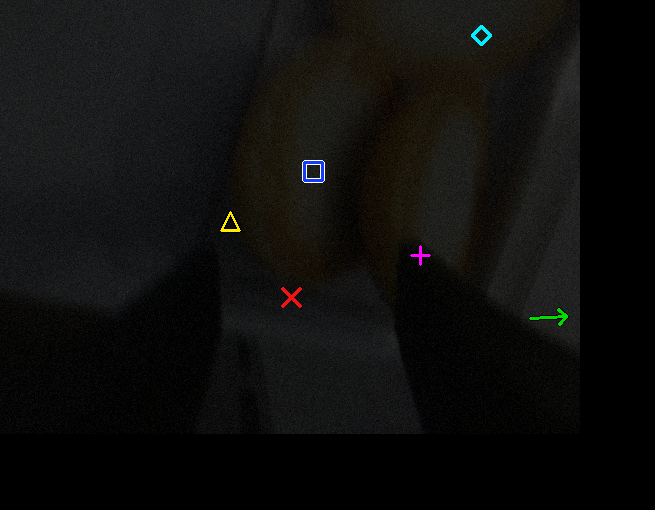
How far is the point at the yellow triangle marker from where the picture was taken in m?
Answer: Around 0.231 m.
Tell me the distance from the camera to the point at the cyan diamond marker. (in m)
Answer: Around 0.195 m.
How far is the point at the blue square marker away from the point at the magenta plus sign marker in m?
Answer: Around 0.069 m.
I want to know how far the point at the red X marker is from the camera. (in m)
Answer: Around 0.245 m.
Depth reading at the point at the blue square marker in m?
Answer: Around 0.173 m.
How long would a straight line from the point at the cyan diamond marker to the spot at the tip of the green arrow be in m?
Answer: Around 0.163 m.
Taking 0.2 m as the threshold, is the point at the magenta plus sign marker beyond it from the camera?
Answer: No.
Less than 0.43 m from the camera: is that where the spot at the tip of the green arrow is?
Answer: Yes.
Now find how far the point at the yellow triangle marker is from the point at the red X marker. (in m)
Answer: Around 0.048 m.
